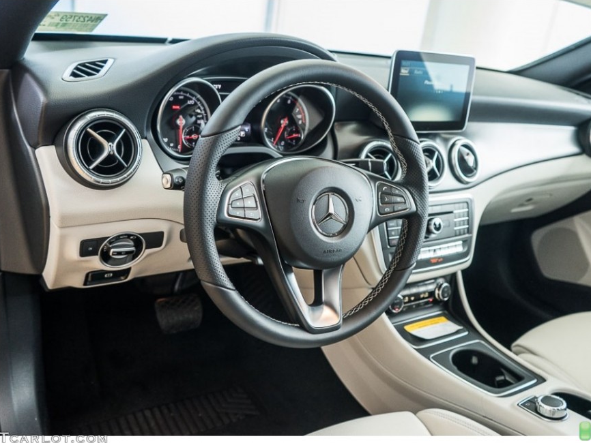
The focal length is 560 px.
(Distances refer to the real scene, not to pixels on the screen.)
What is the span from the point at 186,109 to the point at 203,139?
35cm

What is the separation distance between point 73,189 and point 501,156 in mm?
1287

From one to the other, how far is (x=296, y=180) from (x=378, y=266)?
1.82 ft

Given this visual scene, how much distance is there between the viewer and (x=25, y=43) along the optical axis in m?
1.11

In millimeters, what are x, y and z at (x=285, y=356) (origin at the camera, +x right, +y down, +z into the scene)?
(-34, 458, 1911)

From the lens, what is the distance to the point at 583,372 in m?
1.48

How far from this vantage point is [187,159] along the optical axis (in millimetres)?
1232

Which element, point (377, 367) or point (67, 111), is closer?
point (67, 111)

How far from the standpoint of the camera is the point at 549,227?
224 cm

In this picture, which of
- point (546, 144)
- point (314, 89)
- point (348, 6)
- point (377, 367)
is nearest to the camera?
point (314, 89)

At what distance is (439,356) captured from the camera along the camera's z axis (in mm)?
1481

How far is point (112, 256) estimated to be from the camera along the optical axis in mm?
1214

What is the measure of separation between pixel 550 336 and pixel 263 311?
0.94 metres

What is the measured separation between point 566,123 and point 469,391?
114cm

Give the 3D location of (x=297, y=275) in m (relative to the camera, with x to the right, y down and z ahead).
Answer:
(0.00, 0.14, 1.49)

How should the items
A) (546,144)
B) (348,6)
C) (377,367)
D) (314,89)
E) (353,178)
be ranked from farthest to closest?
(348,6)
(546,144)
(377,367)
(314,89)
(353,178)

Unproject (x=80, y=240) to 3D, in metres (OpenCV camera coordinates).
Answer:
(-0.44, 0.04, 1.15)

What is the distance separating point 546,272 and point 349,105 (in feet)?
4.04

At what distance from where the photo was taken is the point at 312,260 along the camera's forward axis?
0.99m

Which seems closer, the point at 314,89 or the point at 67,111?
the point at 67,111

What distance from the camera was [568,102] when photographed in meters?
1.99

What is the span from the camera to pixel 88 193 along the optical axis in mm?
1114

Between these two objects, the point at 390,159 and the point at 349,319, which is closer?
the point at 349,319
